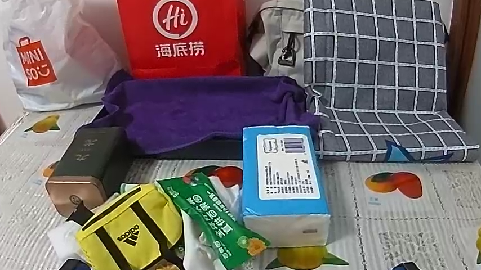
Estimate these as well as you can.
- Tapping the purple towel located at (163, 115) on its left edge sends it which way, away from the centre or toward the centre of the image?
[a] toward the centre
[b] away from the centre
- a
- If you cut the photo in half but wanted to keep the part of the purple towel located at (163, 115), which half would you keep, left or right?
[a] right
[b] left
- b
